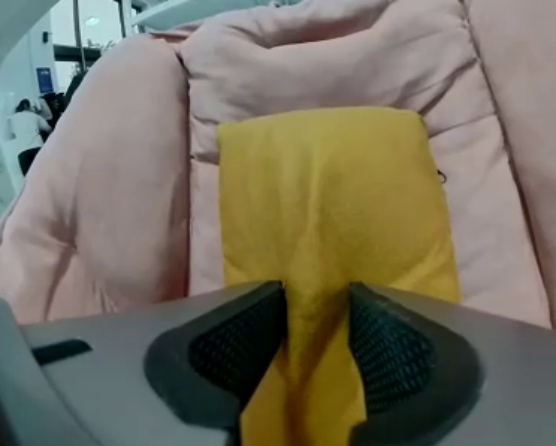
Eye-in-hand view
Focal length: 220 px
Measure how far the surface at [337, 68] and the surface at [156, 237] are from each other. In centimetres, please.
About 23.9 centimetres.

Give the depth of the surface at [121, 291] relative to the camera. In centimetres, please.
Estimated at 19.8 centimetres.

The surface at [126, 184]: more than 9 centimetres from the lens or not?
yes

What's the distance to the surface at [337, 68] from the camera position (centimetres)?
Roughly 17.4 centimetres from the viewpoint.

How far does the surface at [432, 11] sit from the surface at [389, 15] (centimetres)?
5.3 centimetres or so.

